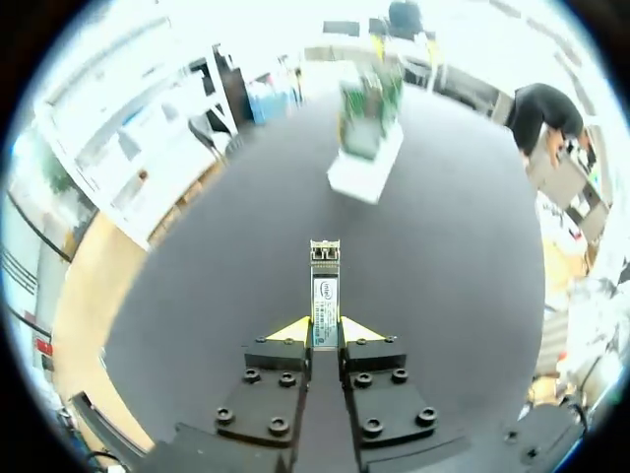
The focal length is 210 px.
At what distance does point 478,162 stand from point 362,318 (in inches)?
17.58

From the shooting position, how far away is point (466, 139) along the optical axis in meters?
0.41

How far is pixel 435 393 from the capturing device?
0.17 meters

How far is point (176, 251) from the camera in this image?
0.27m

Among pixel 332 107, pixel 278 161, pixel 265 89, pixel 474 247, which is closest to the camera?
pixel 474 247

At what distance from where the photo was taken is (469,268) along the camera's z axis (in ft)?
0.80

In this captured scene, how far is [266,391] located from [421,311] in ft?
0.71

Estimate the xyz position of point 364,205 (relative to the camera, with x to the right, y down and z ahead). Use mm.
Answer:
(60, -53, 305)

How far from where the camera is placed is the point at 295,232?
0.28 metres

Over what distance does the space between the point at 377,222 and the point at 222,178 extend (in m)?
0.29

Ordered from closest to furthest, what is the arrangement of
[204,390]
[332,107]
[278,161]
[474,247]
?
[204,390], [474,247], [278,161], [332,107]

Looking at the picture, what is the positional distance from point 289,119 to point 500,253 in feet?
1.76

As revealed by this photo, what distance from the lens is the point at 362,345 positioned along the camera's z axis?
0.09 metres

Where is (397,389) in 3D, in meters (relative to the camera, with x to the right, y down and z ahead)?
(0.029, 0.058, 0.062)

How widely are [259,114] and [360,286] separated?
2.06 m

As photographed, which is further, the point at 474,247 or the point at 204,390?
the point at 474,247

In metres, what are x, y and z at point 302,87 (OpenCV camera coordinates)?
(-0.169, -1.176, 1.262)

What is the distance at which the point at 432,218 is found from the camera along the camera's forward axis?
0.29 meters

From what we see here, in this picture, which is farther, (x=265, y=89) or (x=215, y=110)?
(x=265, y=89)

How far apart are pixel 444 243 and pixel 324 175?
0.22 meters

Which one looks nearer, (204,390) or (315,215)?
(204,390)

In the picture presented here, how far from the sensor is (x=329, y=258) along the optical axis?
0.376 ft

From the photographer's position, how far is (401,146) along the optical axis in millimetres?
380
